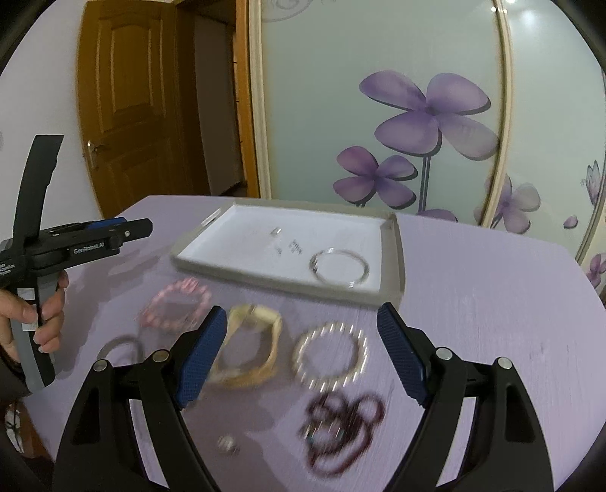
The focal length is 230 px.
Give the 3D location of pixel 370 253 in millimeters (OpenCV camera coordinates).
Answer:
(94, 11, 314)

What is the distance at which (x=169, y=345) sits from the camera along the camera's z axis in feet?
0.639

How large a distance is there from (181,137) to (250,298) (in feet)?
5.594

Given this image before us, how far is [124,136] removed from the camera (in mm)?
972

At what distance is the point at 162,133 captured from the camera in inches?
49.27

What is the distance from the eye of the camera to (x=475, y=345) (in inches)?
6.91

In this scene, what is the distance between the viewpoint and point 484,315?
204 millimetres

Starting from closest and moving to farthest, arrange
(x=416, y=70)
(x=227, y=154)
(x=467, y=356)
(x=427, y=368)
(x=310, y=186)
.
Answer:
(x=427, y=368), (x=467, y=356), (x=416, y=70), (x=310, y=186), (x=227, y=154)

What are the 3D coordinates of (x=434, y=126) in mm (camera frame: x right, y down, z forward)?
(396, -359, 553)

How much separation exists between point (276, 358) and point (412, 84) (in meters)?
0.735

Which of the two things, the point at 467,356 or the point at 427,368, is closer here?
the point at 427,368

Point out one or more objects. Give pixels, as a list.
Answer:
- yellow bangle (264, 314)
- pearl bracelet (303, 347)
- dark red bead string (341, 427)
- grey bangle (117, 344)
- pink bead bracelet (163, 298)
- silver bangle (314, 263)

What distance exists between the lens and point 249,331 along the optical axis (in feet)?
0.705

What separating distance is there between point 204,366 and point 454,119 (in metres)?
0.789

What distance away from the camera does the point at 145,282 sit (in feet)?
0.893

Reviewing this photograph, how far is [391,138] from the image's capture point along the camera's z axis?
62.0cm

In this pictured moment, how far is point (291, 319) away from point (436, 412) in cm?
19.1

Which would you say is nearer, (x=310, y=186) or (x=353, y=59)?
(x=353, y=59)
